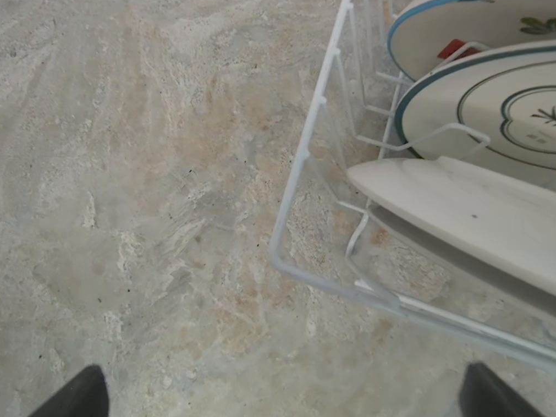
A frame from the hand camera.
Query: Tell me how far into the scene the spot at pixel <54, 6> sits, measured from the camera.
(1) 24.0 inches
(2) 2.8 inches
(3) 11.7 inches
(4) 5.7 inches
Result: 3
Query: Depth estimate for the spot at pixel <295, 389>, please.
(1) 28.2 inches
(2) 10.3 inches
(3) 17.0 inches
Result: 2
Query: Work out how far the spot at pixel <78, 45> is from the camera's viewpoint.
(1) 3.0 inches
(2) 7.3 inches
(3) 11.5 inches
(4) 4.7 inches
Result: 3
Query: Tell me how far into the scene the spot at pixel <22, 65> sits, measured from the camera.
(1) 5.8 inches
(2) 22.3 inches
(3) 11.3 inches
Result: 3
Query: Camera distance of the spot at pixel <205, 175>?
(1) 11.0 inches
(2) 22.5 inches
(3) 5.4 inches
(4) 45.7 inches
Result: 1
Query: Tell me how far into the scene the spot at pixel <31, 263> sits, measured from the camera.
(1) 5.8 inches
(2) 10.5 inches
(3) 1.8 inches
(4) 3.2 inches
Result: 2
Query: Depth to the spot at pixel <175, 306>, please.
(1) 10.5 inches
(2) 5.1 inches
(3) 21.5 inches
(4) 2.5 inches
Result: 1
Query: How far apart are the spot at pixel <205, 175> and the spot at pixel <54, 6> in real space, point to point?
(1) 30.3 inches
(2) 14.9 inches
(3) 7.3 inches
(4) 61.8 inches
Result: 3
